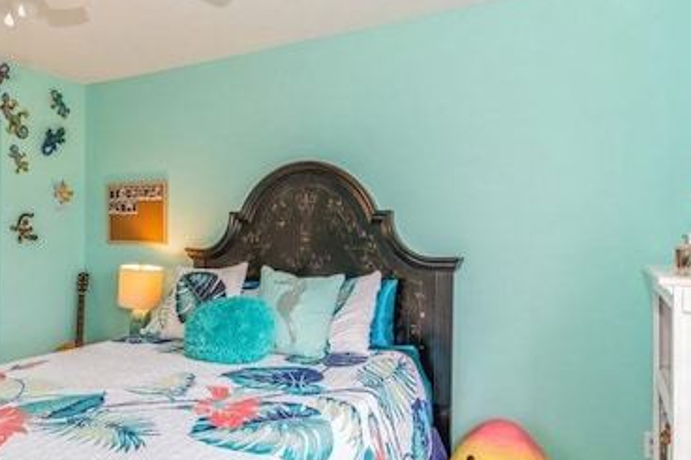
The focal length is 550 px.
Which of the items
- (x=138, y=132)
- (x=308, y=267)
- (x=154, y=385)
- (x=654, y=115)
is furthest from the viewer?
(x=138, y=132)

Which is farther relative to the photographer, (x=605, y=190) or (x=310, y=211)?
(x=310, y=211)

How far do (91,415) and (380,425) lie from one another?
0.97 metres

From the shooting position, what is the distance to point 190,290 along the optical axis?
2.85 metres

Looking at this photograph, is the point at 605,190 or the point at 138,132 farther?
the point at 138,132

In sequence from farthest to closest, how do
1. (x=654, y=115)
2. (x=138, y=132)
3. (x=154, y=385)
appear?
1. (x=138, y=132)
2. (x=654, y=115)
3. (x=154, y=385)

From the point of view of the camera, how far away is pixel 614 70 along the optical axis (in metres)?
2.49

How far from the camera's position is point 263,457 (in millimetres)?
1383

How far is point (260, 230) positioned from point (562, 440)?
1.82 m

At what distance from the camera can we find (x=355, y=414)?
5.96 feet

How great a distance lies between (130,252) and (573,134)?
285cm

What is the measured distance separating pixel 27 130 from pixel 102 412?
8.82ft

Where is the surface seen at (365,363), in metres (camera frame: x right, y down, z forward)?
(0.07, 0.56, 2.32)

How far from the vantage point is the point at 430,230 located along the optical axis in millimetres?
2814

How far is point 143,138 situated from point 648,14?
2929 mm

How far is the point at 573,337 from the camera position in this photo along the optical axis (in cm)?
253

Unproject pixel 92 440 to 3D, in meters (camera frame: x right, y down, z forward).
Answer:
(-0.68, 0.56, 1.40)

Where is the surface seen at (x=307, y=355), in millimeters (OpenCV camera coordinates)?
(-178, 559, 2424)

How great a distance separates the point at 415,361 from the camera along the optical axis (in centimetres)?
260

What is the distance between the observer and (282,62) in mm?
3218

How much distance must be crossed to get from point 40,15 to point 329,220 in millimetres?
1824

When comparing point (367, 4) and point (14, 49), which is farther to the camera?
point (14, 49)

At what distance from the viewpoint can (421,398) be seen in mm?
2413
